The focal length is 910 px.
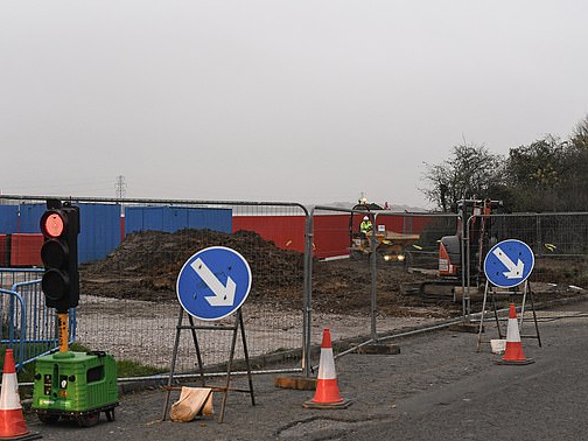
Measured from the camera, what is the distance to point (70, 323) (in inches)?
441

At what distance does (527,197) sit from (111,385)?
3789 cm

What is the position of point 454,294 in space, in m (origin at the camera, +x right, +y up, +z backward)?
(3.60, -1.66, -20.30)

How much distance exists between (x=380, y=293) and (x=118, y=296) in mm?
8843

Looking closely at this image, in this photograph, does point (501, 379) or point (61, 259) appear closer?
point (61, 259)

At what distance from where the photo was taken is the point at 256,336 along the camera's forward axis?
14877 millimetres

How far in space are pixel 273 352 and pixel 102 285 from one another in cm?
270

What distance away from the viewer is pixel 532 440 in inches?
304

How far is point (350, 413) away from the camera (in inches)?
358

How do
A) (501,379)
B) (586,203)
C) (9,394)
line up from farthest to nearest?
(586,203)
(501,379)
(9,394)

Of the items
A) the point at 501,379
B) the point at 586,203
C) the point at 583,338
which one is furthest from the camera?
the point at 586,203

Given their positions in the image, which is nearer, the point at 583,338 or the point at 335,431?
the point at 335,431

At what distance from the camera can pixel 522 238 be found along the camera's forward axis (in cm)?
1849

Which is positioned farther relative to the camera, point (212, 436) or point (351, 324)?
point (351, 324)

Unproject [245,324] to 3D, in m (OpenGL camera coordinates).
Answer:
(-0.84, -1.82, -15.77)

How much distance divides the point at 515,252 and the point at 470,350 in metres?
1.73

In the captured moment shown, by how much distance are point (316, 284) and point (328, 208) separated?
839 centimetres

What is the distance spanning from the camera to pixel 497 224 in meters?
18.7

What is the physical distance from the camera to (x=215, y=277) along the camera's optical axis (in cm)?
924

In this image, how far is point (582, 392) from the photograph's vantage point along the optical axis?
10036mm

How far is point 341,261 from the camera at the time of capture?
1626 centimetres

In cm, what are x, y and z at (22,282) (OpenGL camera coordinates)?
(-326, -75, -1091)

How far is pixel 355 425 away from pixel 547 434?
69.1 inches
